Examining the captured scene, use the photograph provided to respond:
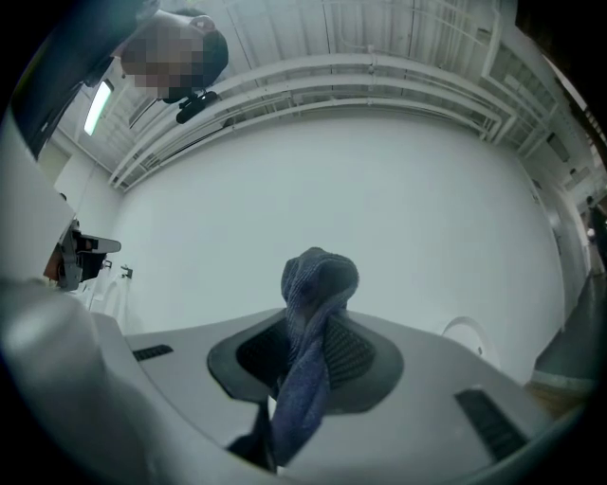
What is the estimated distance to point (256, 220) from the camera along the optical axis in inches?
28.47

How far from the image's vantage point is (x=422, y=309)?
44.6cm

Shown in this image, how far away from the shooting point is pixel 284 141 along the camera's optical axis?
3.118 ft

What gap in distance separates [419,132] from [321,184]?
3.245 feet

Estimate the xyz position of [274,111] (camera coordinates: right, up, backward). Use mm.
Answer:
(-296, 1167, -1029)

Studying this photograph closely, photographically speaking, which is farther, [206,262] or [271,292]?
[206,262]

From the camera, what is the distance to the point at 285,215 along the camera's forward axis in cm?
70.2

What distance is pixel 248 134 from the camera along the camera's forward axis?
3.636 feet

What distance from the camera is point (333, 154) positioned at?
2.658 feet

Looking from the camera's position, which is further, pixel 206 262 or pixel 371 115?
pixel 371 115

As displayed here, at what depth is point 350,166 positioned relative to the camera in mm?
754

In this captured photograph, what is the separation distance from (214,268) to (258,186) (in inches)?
20.98

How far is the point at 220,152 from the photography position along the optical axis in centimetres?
108.0

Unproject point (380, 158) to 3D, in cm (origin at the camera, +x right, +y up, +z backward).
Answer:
(44.5, 48.9, -74.4)

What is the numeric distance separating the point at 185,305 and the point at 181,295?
0.235ft

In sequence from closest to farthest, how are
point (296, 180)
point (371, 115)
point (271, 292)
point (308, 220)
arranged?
point (271, 292) → point (308, 220) → point (296, 180) → point (371, 115)

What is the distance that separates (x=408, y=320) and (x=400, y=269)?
0.21 meters

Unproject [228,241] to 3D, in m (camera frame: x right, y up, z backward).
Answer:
(-0.423, -0.009, -0.710)

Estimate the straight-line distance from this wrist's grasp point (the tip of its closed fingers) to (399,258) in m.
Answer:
0.58

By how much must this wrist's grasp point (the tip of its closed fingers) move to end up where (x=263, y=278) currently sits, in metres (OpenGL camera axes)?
(-0.187, -0.123, -0.500)

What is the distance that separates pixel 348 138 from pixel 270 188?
64.1 cm

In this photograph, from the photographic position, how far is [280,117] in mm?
1100

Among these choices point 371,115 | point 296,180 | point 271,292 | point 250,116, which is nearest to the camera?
point 271,292

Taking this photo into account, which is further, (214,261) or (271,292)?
(214,261)

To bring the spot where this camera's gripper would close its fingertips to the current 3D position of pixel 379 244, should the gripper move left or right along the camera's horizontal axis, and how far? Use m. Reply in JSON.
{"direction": "right", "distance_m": 0.317}

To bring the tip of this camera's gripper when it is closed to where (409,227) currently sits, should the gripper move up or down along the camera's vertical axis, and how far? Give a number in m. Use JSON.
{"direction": "up", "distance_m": 0.106}

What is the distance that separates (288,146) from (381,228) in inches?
33.01
